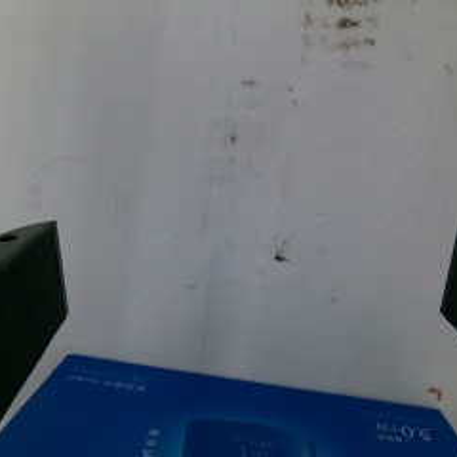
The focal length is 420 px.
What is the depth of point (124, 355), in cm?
27.1
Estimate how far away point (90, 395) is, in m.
0.24
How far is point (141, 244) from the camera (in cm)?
25.4
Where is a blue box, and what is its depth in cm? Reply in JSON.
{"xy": [111, 408], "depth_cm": 23.0}
